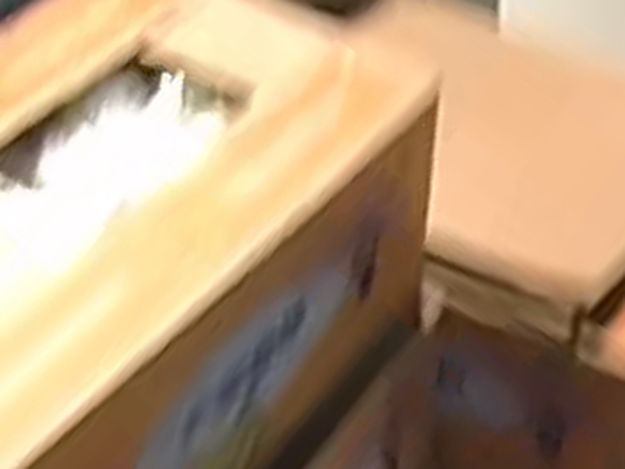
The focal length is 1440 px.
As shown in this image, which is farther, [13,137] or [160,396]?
[13,137]

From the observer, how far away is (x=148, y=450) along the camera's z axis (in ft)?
2.98

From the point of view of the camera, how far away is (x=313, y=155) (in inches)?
38.04

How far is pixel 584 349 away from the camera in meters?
1.14

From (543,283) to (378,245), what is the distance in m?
0.18

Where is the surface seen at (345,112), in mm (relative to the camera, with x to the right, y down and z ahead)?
(23, -85, 1010)

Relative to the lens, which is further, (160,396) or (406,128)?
(406,128)

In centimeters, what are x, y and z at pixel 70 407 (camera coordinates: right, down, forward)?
(-14.0, 10.0, 82.8)

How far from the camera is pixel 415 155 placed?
105.0 cm

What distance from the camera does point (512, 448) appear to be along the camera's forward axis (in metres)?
1.25

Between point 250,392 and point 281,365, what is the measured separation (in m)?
0.04

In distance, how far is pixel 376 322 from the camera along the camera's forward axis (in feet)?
3.61

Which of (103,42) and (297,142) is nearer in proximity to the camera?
(297,142)

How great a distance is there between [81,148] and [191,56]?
0.13 metres

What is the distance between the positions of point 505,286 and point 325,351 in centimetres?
19.9

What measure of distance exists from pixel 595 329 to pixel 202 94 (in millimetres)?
356

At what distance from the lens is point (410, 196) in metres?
1.08

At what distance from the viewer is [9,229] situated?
0.98 meters

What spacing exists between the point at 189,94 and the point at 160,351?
0.855 ft

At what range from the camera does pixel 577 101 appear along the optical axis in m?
1.28

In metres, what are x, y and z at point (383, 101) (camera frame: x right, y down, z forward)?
(0.050, -0.093, 1.023)
